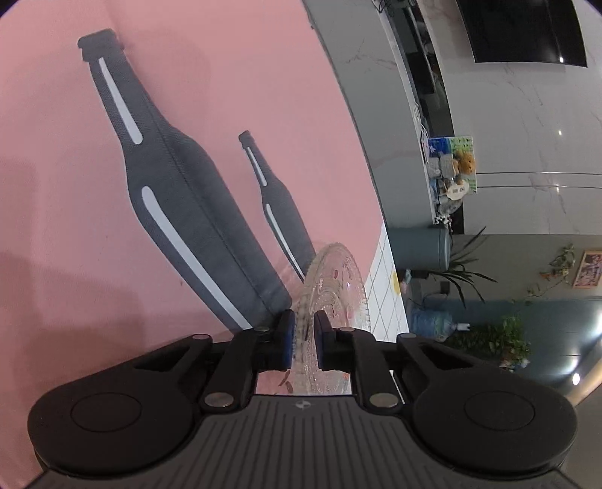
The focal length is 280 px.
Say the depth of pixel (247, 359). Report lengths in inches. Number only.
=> 3.2
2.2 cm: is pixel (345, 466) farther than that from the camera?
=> yes
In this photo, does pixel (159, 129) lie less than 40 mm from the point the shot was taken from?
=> no
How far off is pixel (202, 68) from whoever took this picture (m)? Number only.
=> 0.109
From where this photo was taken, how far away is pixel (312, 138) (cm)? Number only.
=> 19.2
